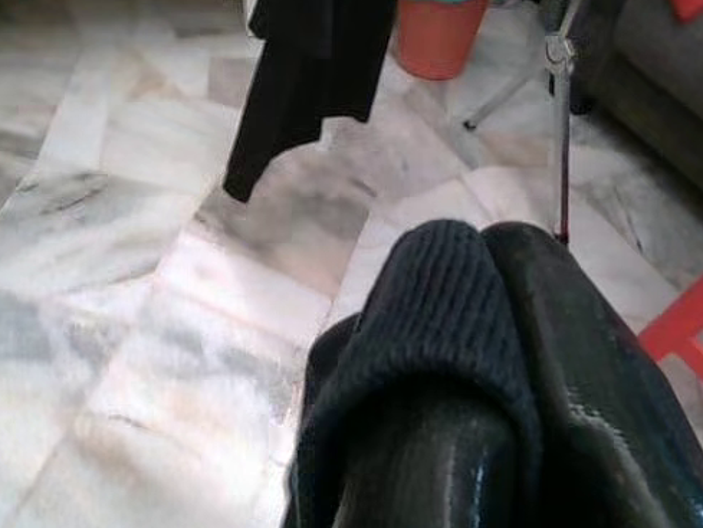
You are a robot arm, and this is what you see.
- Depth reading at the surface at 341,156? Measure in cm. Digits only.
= 123.1
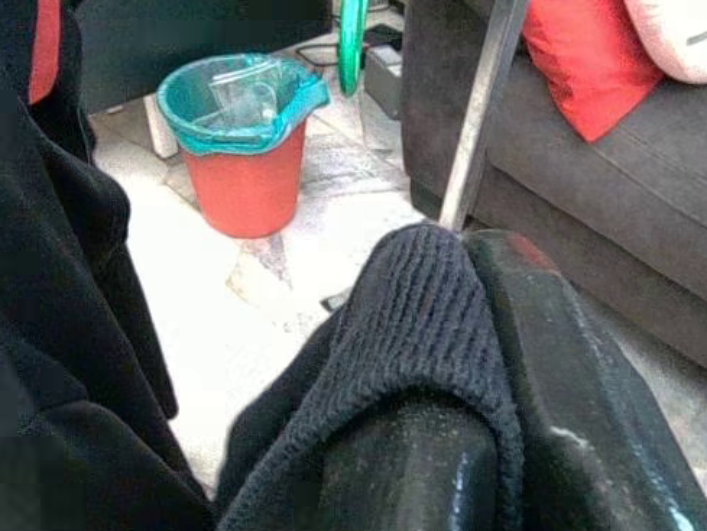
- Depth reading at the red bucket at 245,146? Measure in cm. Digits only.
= 89.0
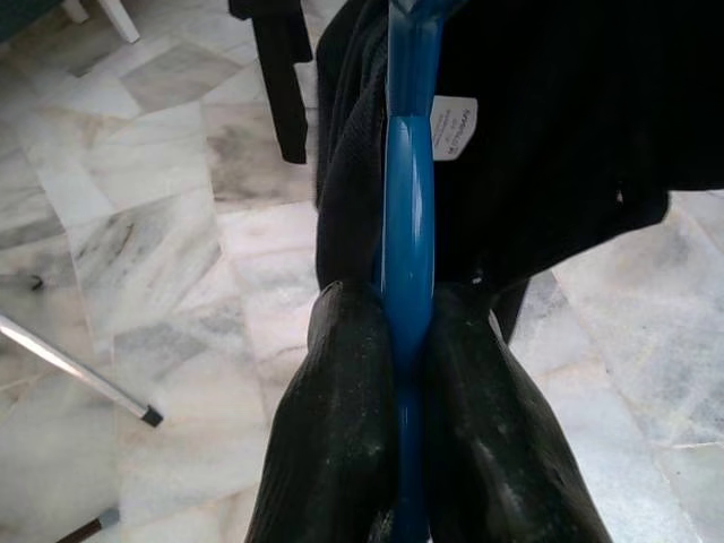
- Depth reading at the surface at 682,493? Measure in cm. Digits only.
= 69.7
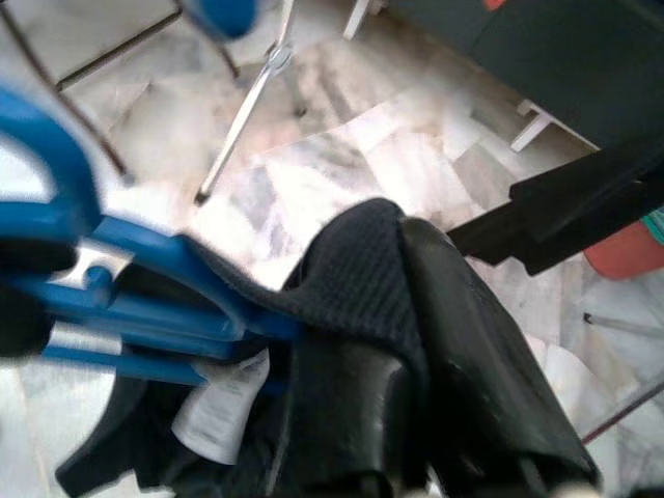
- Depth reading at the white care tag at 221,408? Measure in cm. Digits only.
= 15.1
